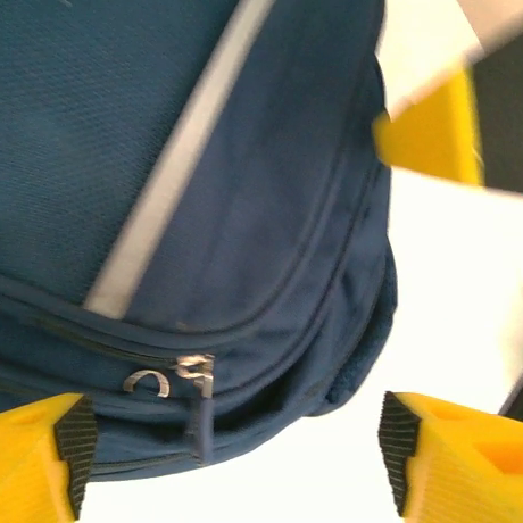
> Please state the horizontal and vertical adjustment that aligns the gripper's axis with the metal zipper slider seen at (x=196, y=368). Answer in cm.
Left 1.3 centimeters, down 2.8 centimeters.
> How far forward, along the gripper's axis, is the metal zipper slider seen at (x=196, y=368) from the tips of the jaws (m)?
0.047 meters.
